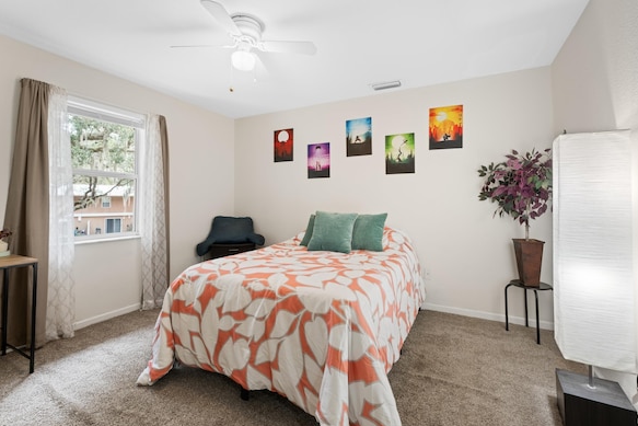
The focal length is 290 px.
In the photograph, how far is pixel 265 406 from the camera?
1689 mm

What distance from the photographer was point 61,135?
2508mm

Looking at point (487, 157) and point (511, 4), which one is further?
point (487, 157)

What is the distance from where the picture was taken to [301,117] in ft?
12.8

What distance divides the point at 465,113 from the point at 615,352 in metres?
2.37

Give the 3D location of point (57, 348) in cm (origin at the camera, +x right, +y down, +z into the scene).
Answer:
(-215, 111, 233)

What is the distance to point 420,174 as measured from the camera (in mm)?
3262

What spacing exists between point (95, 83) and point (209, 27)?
1.50 metres

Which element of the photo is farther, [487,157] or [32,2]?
[487,157]

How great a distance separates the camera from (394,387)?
1880 millimetres

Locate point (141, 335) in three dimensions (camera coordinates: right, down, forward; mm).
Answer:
(-1609, 1106, 2592)

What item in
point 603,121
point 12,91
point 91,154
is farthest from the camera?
point 91,154

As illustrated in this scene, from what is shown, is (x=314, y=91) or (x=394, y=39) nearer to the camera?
(x=394, y=39)

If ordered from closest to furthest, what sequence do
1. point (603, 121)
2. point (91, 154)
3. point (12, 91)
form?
point (603, 121)
point (12, 91)
point (91, 154)

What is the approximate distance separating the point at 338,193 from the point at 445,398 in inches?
95.0

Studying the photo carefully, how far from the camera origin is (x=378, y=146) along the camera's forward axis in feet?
11.4

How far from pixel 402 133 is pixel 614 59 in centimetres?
183

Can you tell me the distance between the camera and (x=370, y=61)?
2.69 metres

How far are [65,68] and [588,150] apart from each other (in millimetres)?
3970

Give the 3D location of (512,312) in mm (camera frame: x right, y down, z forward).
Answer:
(1925, 986, 2928)

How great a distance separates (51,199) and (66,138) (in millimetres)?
567

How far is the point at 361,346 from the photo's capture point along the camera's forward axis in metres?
1.40

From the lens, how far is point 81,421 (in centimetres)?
155
